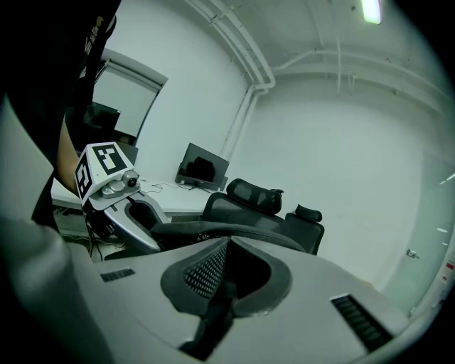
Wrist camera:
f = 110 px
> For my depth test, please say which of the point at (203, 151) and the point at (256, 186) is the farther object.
point at (203, 151)
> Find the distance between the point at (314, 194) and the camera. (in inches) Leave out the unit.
46.1
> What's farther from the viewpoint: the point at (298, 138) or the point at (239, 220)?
point at (298, 138)
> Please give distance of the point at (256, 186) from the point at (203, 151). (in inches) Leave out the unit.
28.2
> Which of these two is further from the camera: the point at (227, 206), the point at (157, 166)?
point at (157, 166)
